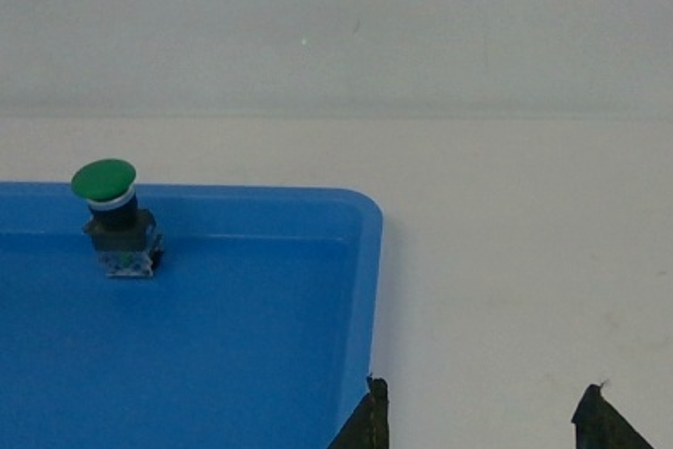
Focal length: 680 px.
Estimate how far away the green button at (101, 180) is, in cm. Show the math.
Physical span ≈ 3.7 cm
Endpoints: (72, 180), (133, 180)
Span in the image = 133 - 72 = 61 px
Depth = focal length · physical span / span in the image = 680 · 3.7 / 61 = 41.2 cm
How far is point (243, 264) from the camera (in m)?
0.464
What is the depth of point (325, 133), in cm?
59.9
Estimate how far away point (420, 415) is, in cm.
38.1
